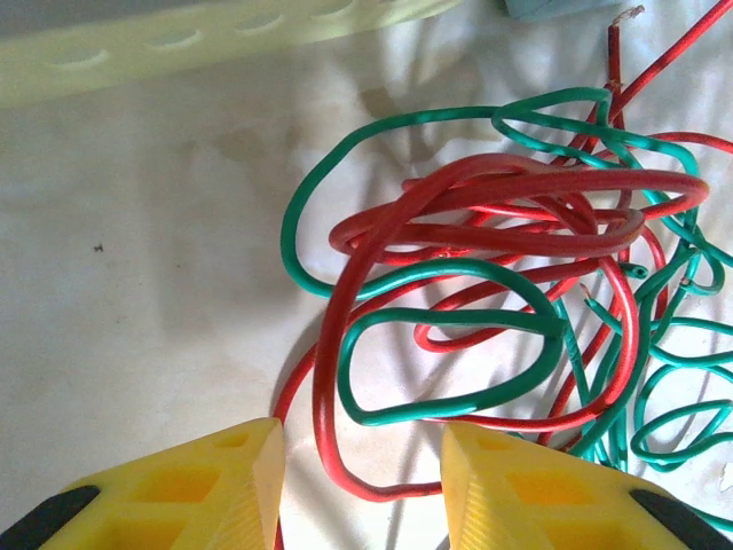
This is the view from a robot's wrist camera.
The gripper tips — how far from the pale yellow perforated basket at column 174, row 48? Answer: roughly 8.3 cm
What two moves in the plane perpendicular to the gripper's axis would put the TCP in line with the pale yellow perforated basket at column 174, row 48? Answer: left by 3.3 cm, up by 7.4 cm
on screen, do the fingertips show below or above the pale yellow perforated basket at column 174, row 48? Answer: below
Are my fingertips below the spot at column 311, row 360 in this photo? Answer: yes
